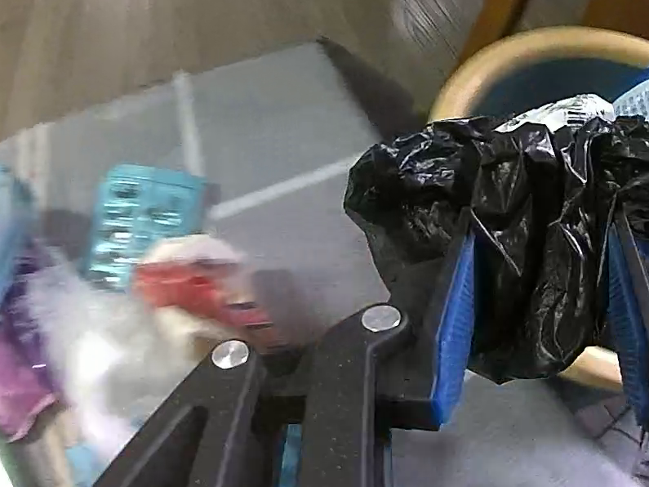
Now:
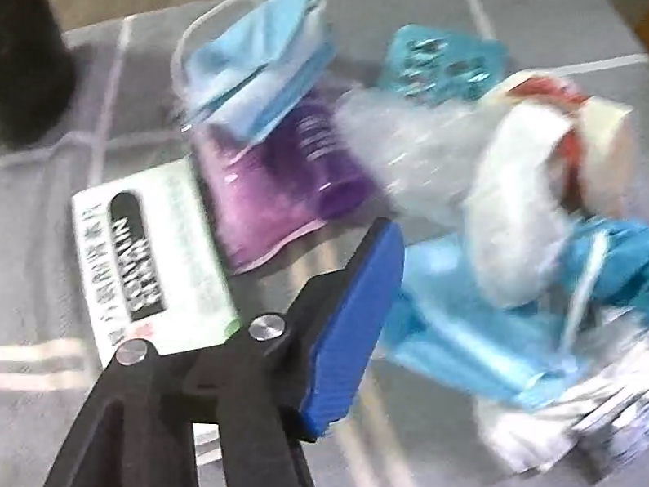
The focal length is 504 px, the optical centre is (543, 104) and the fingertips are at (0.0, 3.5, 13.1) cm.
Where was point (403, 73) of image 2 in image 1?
[106, 225]
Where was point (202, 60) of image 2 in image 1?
out of view
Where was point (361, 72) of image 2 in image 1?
[74, 228]
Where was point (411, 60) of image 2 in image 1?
[112, 210]
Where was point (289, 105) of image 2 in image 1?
[3, 287]
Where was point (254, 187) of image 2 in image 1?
out of view
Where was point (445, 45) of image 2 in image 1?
[147, 186]
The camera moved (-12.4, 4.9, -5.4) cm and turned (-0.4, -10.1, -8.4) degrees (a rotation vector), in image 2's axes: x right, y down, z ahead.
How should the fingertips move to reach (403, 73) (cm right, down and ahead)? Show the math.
Same point in image 1: (106, 225)
Lens distortion: too large to triangulate
Estimated depth ≈ 27.8 cm
Right of the camera ≈ -7.9 cm
Down from the camera ≈ -1.8 cm
Offset = (right, down, depth) − fingertips = (-7.9, -1.8, 27.8) − (0.0, 3.5, 13.1) = (-7.9, -5.3, 14.7) cm
If I closed now, would that point be between the fingertips? no
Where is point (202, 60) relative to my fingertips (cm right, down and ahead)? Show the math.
Same point in image 1: out of view, so can't triangulate
Estimated depth ≈ 19.0 cm
Right of the camera ≈ -15.5 cm
Down from the camera ≈ -2.0 cm
Offset = (right, down, depth) − fingertips = (-15.5, -2.0, 19.0) − (0.0, 3.5, 13.1) = (-15.5, -5.5, 5.9) cm
If I closed now, would that point be between the fingertips? no
